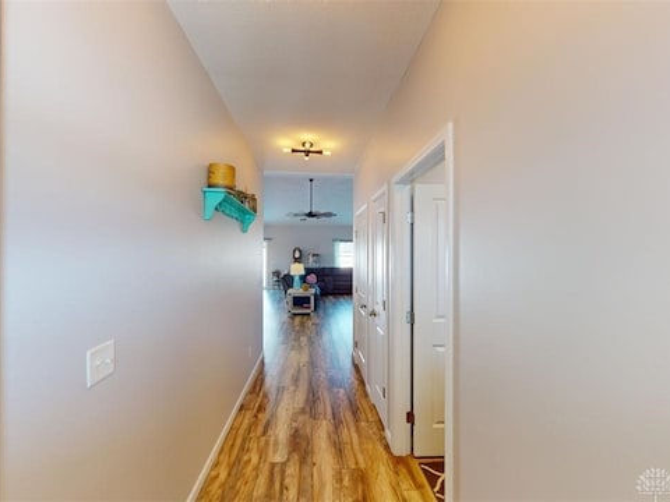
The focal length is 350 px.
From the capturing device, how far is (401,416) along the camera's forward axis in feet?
8.00

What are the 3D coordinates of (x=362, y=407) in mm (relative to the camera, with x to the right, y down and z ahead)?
(249, 1450, 3196)

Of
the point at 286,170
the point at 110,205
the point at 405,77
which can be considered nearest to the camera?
the point at 110,205

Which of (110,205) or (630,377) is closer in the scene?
(630,377)

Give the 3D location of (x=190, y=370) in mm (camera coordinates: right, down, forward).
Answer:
(-808, 666, 1922)

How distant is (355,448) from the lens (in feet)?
8.26

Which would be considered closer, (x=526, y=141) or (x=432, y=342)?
(x=526, y=141)

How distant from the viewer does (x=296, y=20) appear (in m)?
1.72

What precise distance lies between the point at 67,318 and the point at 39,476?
0.40m

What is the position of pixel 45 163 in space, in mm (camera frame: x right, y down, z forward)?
(-754, -227, 892)

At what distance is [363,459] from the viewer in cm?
238

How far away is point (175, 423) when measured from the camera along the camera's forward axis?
172cm

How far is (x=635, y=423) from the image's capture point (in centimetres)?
66

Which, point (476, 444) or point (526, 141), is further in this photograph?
point (476, 444)

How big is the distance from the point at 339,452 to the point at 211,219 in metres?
1.87

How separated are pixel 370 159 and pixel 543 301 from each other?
2820 mm

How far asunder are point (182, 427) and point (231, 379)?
1.06 m

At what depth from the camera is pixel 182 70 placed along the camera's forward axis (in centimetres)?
184

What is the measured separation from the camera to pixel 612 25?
0.69 m

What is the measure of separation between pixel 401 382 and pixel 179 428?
1.43 metres

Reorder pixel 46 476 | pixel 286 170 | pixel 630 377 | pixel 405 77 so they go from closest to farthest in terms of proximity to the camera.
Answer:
pixel 630 377 → pixel 46 476 → pixel 405 77 → pixel 286 170

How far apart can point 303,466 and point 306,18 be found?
2653 millimetres

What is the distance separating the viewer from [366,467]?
2.29m
